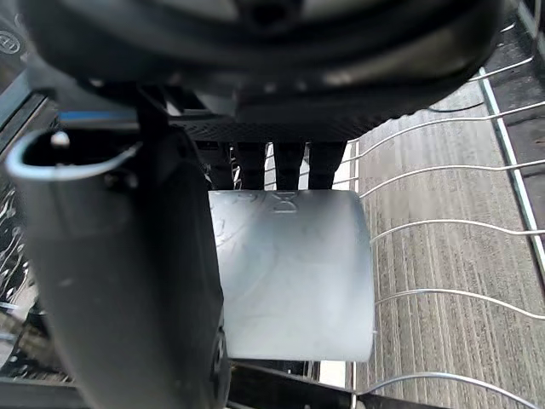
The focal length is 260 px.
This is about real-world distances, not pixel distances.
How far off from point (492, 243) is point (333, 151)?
542 mm

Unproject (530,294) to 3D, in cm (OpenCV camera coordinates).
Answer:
(41.7, 14.2, 41.3)

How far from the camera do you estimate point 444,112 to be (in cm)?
66.8

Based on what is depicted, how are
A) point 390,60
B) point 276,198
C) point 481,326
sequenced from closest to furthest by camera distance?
1. point 390,60
2. point 276,198
3. point 481,326

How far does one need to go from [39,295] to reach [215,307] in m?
0.037

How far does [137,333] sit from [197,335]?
1.6 centimetres

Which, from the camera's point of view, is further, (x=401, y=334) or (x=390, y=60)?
(x=401, y=334)

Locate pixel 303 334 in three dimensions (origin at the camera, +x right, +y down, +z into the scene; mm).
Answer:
(8, 40, 81)

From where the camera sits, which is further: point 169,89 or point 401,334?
point 401,334

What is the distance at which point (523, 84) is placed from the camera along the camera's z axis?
57.7cm

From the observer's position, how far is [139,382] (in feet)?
0.176

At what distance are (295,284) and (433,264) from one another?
53.5 cm

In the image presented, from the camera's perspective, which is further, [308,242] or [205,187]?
[308,242]

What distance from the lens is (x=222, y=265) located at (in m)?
0.087

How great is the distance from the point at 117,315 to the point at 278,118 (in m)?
0.054

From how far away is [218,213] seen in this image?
9.6 cm

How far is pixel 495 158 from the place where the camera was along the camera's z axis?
0.546 metres

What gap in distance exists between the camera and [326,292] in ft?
0.279

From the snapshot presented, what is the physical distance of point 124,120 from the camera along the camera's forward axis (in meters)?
0.050

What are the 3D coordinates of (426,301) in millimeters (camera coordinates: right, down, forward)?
(283, 176, 484)

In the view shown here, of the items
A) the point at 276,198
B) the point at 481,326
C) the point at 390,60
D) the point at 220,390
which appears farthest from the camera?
the point at 481,326

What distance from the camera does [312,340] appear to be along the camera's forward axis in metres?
0.081
